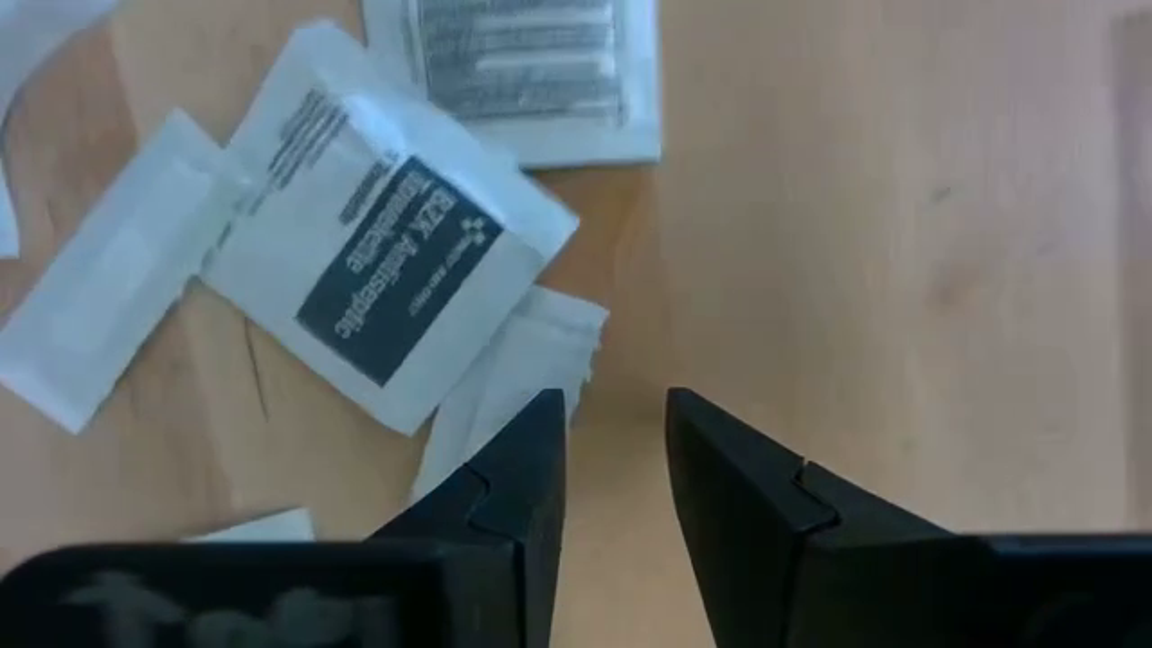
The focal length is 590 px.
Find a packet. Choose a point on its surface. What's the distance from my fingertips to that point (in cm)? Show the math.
Where the fingertips would meet: at (630, 420), depth ≈ 10.9 cm
Packet: at (537, 69), depth ≈ 10.2 cm
Forward = object depth − fingertip depth = 10.2 − 10.9 = -0.7 cm
Right of the fingertips ≈ -1.7 cm
Down from the fingertips ≈ -6.2 cm
Total distance = √(forward² + right² + down²) = √((-0.7)² + (-1.7)² + (-6.2)²) = 6.5 cm
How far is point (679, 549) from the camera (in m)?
0.12
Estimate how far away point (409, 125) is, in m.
0.10
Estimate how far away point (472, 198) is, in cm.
10.3
